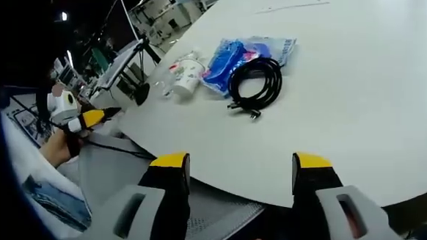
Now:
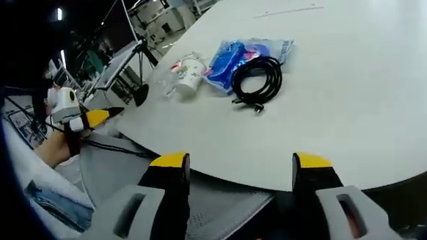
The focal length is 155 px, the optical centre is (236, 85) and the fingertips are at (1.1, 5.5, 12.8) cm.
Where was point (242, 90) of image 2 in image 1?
[239, 94]
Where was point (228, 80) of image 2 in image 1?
[225, 82]
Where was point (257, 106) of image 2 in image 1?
[253, 112]
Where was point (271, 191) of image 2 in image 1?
[267, 203]
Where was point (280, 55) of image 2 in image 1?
[281, 56]
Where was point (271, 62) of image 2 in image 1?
[270, 63]
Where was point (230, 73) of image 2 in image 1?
[227, 74]
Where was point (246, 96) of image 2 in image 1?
[242, 101]
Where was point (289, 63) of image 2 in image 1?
[290, 64]
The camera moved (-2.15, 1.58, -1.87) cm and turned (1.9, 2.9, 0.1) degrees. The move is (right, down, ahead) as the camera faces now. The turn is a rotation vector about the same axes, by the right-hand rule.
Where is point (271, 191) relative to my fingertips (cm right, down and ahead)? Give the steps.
Same point in image 1: (267, 203)
Lens distortion: too large to triangulate
Depth by eye ≈ 17.5 cm
Right of the camera ≈ 4.8 cm
Down from the camera ≈ 14.9 cm
Offset = (right, down, depth) - fingertips = (4.8, 14.9, 17.5) - (1.1, 5.5, 12.8) = (3.7, 9.4, 4.7) cm
Between the fingers? no
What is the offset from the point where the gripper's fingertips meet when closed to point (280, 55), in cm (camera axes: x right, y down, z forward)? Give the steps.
Same point in image 1: (281, 56)
Lens distortion: small
Without the rotation = (281, 56) rotated by (-1.9, -2.9, -0.1) degrees = (272, 62)
Shift in x = 272 - 280 = -8 px, too small to triangulate
Depth by eye ≈ 33.4 cm
Right of the camera ≈ 9.8 cm
Down from the camera ≈ -6.7 cm
Offset = (right, down, depth) - fingertips = (9.8, -6.7, 33.4) - (1.1, 5.5, 12.8) = (8.7, -12.2, 20.6) cm
Between the fingers? no
